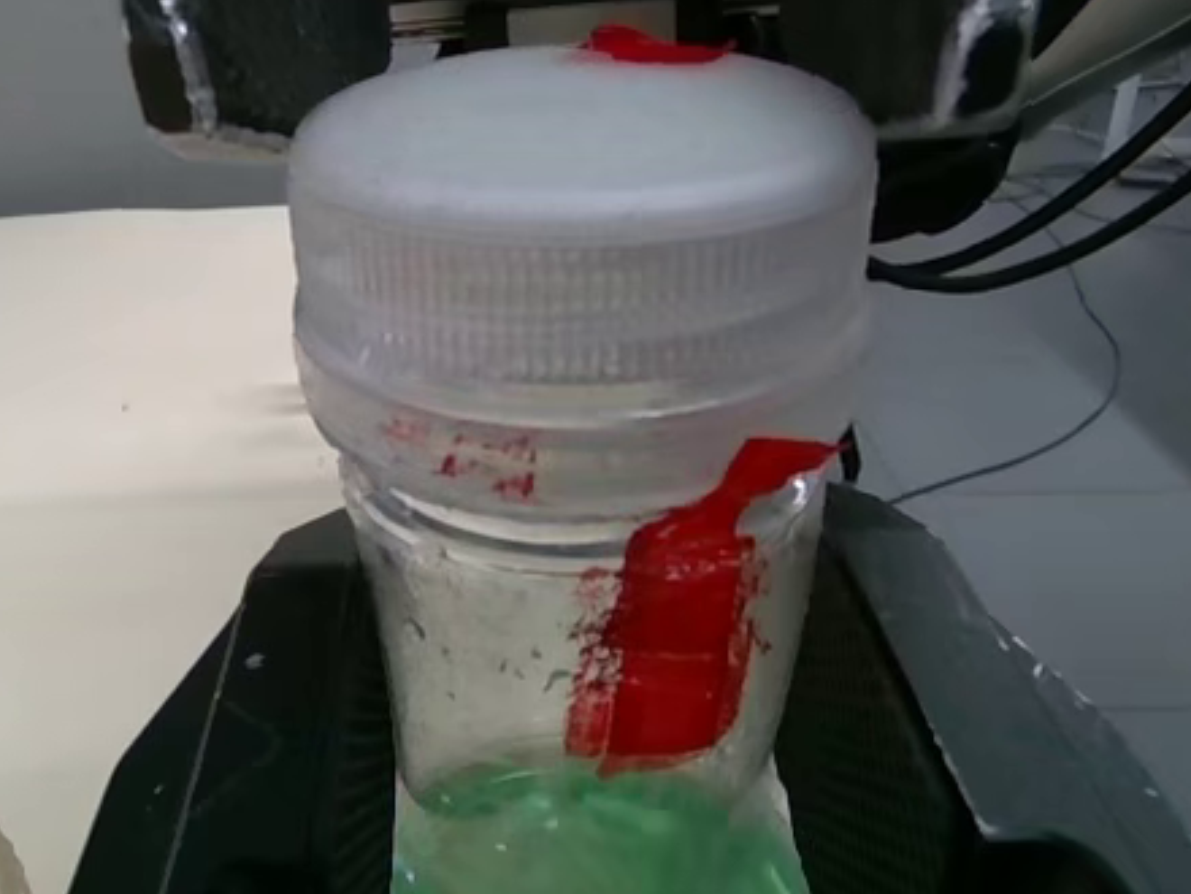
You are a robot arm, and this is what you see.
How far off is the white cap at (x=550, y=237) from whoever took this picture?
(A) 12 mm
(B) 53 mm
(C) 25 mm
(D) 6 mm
(B)
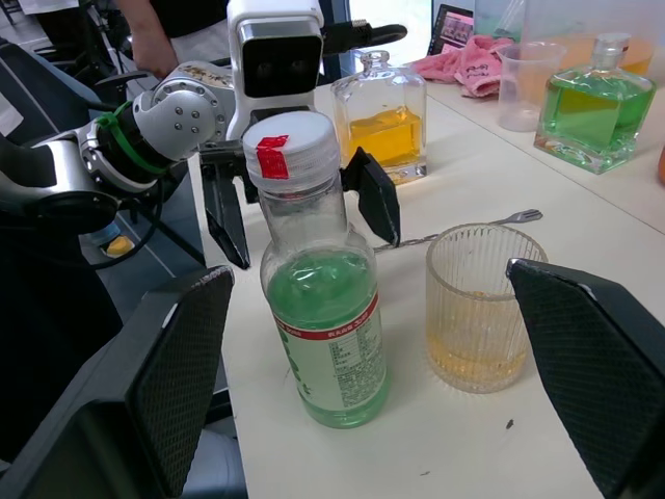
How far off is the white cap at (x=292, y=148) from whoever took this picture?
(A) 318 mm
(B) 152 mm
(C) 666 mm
(B)
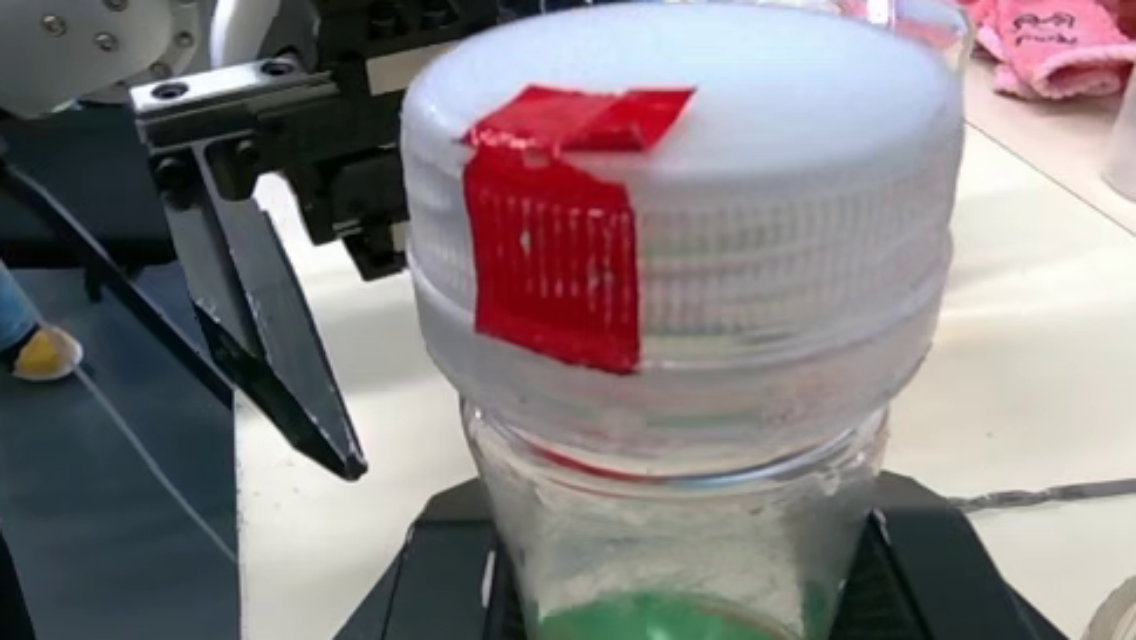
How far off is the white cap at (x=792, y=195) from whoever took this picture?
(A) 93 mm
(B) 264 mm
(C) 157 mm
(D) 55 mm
(D)
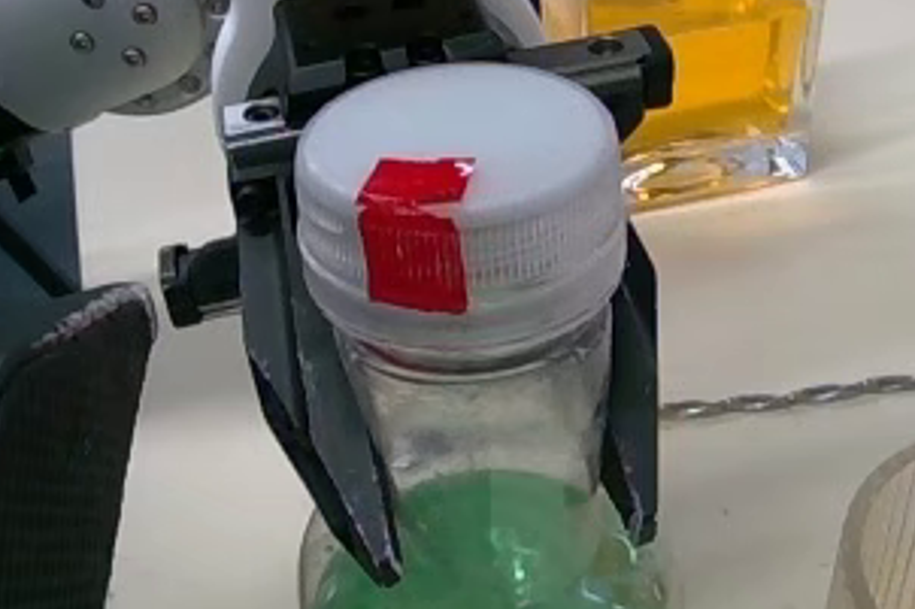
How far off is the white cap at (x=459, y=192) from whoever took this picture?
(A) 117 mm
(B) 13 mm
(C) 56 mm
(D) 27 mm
(A)
